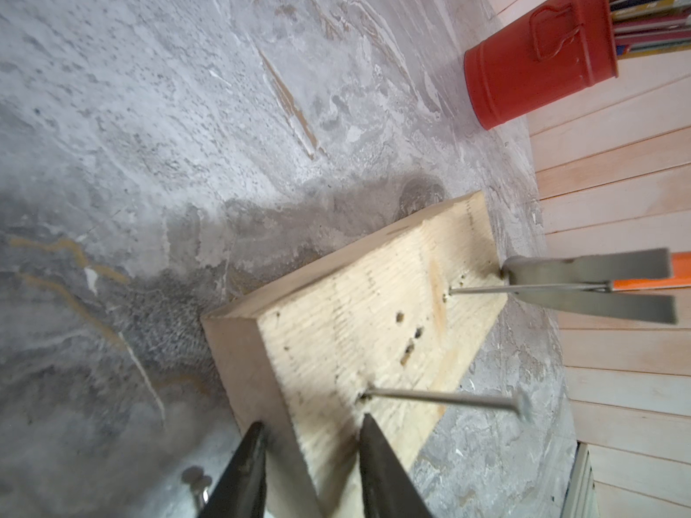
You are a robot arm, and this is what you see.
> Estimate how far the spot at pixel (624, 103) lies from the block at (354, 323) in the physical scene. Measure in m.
0.711
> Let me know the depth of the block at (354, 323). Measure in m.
0.100
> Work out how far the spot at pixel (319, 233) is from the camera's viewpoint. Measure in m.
0.149
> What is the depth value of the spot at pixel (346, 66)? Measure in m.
0.184
